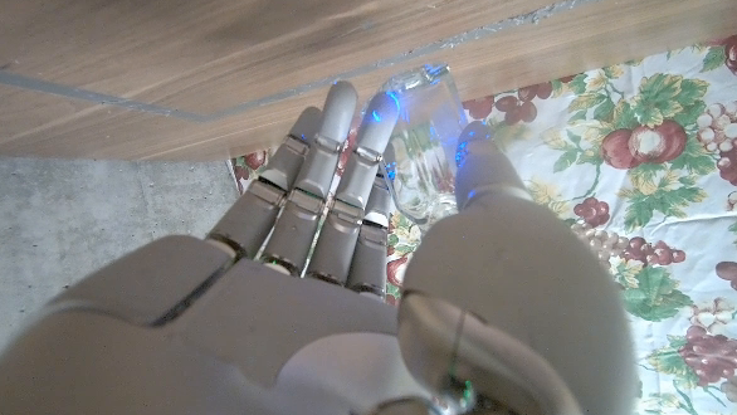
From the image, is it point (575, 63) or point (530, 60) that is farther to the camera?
point (575, 63)

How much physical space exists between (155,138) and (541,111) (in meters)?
0.56

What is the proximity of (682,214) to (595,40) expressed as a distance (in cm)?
29.4

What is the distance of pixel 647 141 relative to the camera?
418 millimetres

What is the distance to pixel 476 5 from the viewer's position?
7.38 inches

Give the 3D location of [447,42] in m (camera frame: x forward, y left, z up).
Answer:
(0.233, -0.064, 0.125)

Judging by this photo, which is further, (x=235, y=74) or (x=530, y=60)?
(x=530, y=60)

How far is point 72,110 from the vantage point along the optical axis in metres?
0.23

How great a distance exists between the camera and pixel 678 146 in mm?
408

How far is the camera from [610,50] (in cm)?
34.5

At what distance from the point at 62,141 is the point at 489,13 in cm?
43.2

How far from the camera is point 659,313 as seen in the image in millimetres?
431

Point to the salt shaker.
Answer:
(423, 143)

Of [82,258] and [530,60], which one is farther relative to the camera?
[82,258]

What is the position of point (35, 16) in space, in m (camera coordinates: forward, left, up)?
(0.126, 0.152, 0.080)

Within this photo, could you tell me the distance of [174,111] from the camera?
0.27 m

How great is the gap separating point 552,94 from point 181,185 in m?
0.67

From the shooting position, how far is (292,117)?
1.205 feet
